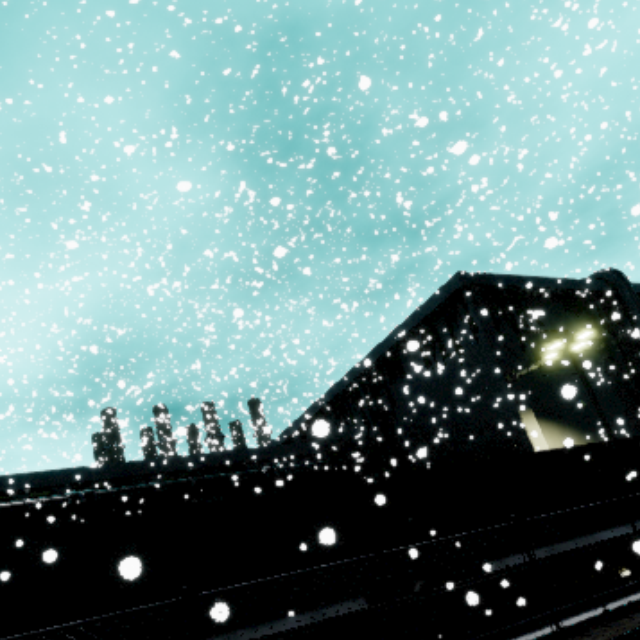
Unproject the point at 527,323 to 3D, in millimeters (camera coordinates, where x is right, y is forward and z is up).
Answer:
(11400, 33033, -525)

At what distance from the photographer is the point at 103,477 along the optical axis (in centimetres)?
2601

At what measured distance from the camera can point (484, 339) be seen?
98.1 feet

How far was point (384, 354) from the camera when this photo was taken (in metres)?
35.8

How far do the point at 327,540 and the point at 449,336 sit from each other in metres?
29.7

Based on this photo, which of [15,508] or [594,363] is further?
[594,363]

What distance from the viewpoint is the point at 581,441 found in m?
29.8

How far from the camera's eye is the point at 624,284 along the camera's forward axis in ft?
120

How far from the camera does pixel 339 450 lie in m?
33.5

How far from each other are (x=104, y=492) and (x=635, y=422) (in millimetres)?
28650

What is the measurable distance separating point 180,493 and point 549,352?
1864cm

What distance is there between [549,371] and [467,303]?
5.90 metres

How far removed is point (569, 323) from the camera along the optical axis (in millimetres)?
34967

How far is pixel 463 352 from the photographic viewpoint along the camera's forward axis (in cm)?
3167

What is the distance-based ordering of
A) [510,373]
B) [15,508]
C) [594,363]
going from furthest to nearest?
[594,363], [510,373], [15,508]

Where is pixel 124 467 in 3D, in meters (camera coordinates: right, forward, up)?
(-9.63, 26.80, -7.34)

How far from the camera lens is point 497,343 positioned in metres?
30.0

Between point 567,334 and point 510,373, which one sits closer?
point 510,373

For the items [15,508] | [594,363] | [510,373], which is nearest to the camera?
[15,508]

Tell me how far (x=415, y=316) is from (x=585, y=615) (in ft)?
70.7

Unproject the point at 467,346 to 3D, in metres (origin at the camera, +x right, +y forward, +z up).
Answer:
(7.78, 31.54, -1.73)

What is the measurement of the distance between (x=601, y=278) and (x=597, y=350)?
5.18m
